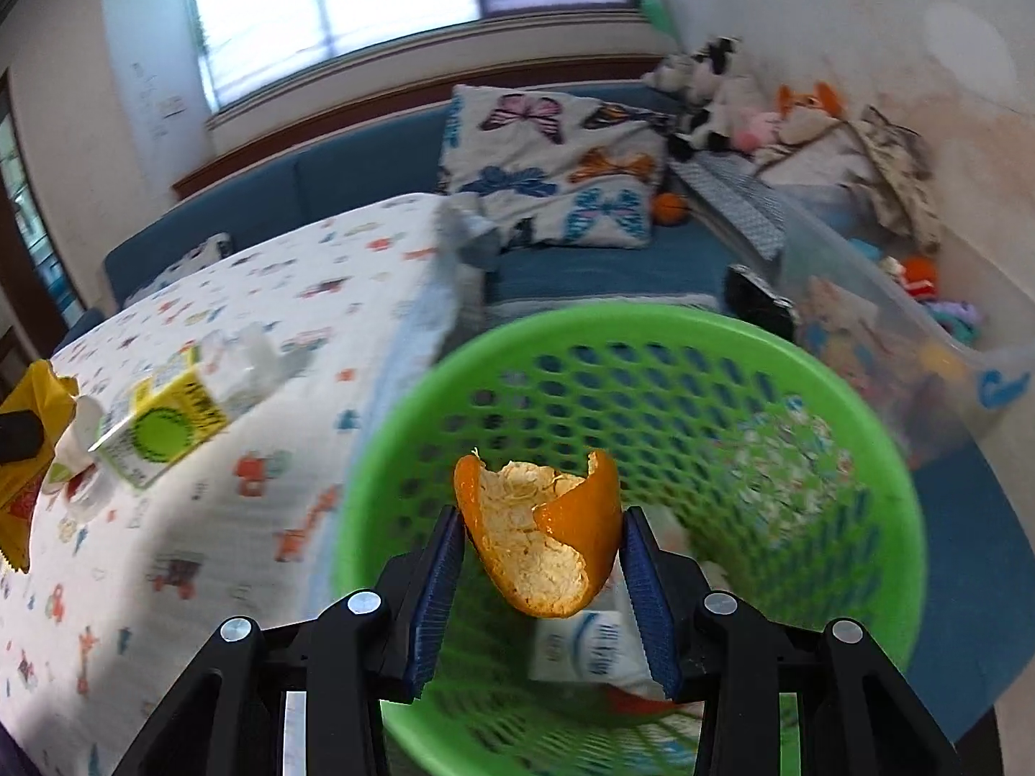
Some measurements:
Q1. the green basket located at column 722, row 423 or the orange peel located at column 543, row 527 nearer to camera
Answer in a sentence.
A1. It looks like the orange peel is nearer.

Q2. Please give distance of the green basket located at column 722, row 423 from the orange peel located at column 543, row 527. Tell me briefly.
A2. Roughly 21.3cm in a straight line.

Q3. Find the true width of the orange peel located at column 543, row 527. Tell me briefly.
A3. Maybe 3.7cm.

